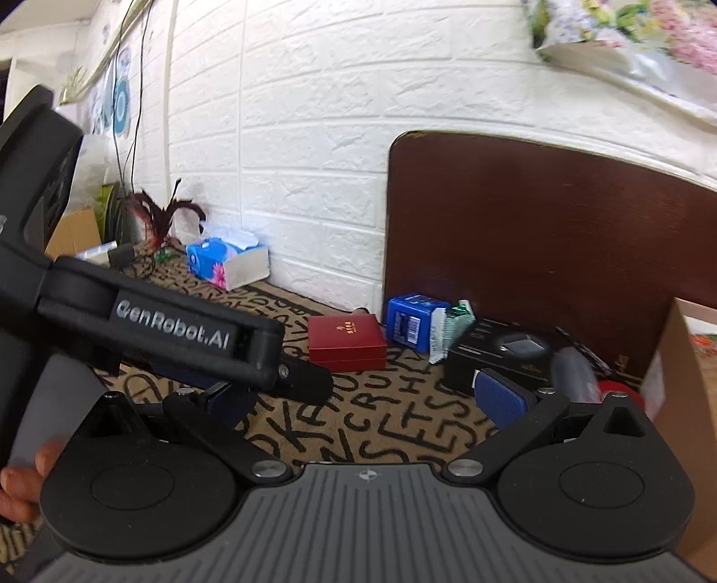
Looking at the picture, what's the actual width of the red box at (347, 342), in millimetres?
81 millimetres

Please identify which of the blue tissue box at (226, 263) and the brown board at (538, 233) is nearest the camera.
the brown board

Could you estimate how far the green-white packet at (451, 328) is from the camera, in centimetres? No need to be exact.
36 centimetres

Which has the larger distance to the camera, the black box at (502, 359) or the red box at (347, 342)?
the red box

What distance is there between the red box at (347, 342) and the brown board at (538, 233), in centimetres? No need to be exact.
23 centimetres

